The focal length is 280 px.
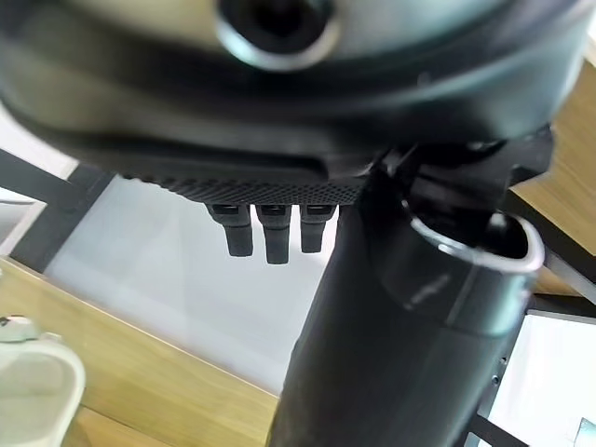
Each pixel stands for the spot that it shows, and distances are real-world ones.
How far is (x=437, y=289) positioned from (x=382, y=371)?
0.072ft

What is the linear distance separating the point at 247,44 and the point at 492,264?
0.181 feet

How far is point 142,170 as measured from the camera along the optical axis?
62mm

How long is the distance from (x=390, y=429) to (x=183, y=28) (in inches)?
3.38

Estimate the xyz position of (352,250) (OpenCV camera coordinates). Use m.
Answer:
(0.009, 0.004, 0.062)

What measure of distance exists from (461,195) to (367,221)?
20 millimetres

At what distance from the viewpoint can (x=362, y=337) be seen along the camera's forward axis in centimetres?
6.1

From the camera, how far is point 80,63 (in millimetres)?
44

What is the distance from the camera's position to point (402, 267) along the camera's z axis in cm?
5.4

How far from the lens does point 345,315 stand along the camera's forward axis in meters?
0.063

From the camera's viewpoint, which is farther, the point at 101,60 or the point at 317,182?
the point at 317,182

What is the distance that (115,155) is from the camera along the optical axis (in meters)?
0.057

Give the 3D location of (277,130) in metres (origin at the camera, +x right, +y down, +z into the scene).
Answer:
(-0.006, -0.019, 0.051)

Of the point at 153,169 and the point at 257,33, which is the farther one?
the point at 153,169

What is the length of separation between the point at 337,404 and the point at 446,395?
2.5 cm

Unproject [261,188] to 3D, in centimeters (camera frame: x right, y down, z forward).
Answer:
(-1.5, -1.3, 8.3)

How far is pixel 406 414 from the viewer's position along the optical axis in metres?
0.062

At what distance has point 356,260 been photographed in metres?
0.060

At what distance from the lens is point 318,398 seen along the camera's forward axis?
71mm

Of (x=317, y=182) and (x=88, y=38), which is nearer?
(x=88, y=38)

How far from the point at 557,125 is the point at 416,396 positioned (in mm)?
273
